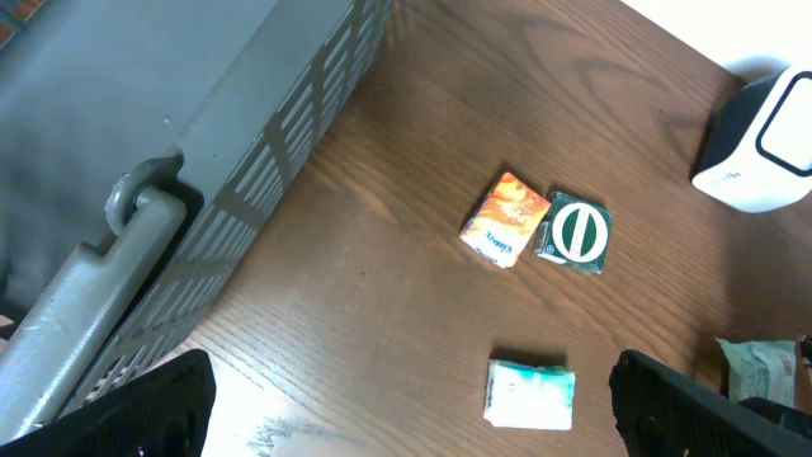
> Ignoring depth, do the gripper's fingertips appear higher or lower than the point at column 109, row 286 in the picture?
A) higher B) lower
B)
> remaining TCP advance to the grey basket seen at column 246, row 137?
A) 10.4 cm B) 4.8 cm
A)
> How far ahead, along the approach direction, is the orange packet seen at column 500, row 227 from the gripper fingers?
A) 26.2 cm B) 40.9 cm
A)
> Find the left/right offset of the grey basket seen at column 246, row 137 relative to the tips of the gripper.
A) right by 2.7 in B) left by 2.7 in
B)
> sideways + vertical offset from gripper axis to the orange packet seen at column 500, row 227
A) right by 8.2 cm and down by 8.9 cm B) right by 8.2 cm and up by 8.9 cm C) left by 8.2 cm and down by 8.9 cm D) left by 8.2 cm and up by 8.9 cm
A)
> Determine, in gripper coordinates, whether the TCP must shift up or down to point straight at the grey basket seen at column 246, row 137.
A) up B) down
A)
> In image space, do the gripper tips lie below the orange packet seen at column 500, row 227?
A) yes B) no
A)
